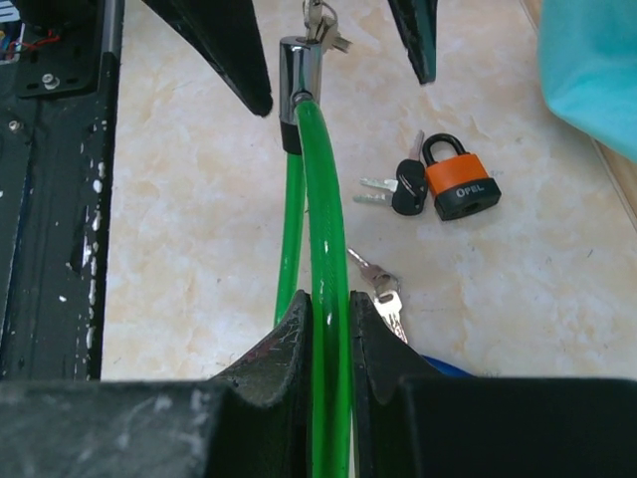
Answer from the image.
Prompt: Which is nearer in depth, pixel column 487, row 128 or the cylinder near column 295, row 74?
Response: The nearer one is the cylinder near column 295, row 74.

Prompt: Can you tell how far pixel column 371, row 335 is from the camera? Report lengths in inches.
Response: The depth is 4.0 in.

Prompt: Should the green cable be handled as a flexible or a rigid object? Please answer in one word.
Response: Flexible

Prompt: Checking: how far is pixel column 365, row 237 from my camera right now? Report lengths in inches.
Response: The depth is 12.8 in.

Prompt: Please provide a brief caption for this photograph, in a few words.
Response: Gripper holding a green cable lock

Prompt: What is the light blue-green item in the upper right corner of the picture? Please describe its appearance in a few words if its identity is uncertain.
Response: A smooth turquoise object, partly visible

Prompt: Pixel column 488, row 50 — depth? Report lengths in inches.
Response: Its depth is about 14.9 in.

